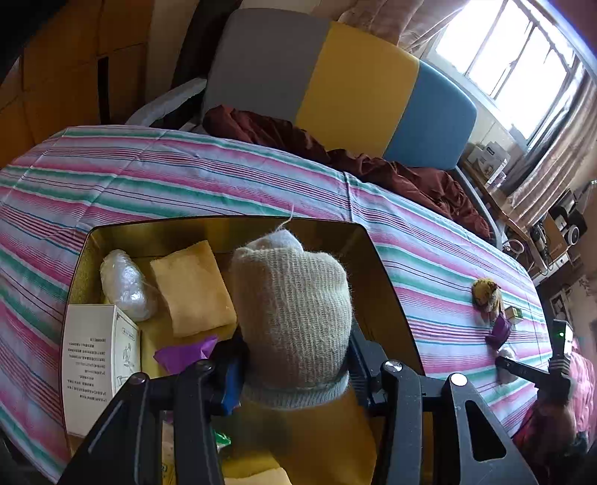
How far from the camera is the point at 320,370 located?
0.288 ft

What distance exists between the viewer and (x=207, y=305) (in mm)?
170

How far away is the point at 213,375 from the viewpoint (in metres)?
0.07

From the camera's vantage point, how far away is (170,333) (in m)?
0.17

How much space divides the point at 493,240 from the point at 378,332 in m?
0.76

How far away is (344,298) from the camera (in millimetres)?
99

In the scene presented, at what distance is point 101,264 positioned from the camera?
147 mm

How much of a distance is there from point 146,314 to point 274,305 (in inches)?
5.38

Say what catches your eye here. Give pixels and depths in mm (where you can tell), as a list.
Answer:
- maroon blanket (363, 166): 403 mm
- white carton (99, 368)
- yellow sponge (194, 287): 171 mm
- rolled beige knit sock (295, 310): 88 mm
- purple packet (185, 354): 138 mm
- open gold-lined box (168, 231): 181 mm

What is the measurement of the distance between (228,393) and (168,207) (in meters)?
0.24

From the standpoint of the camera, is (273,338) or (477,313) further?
(477,313)

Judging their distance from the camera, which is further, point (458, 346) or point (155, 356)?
point (458, 346)

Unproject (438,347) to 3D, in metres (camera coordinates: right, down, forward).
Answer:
(0.179, 0.110, 0.235)

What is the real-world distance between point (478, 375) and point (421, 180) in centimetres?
49.8

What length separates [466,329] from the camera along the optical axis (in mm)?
273

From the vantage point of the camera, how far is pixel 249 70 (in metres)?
0.60

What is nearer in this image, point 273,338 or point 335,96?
point 273,338

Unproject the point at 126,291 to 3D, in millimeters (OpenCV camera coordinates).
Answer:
(-135, 24, 143)
